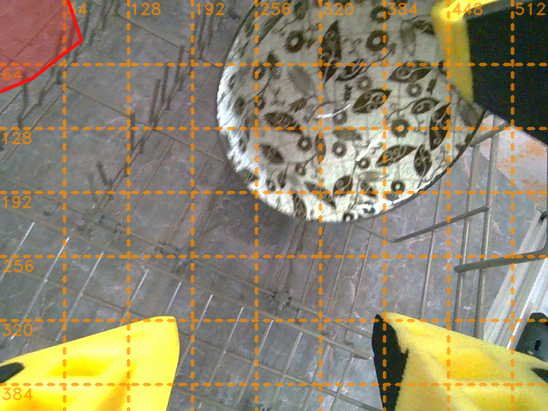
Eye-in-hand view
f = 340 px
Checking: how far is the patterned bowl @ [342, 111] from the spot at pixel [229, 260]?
roughly 218 millimetres
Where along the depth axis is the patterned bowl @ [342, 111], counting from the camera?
roughly 189 millimetres
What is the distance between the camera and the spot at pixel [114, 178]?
roughly 347 millimetres
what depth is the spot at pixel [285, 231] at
roughly 385 millimetres
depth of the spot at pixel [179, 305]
roughly 329 millimetres
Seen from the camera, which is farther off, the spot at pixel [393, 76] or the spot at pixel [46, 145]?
the spot at pixel [46, 145]
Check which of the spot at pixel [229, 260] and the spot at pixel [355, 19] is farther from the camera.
the spot at pixel [229, 260]
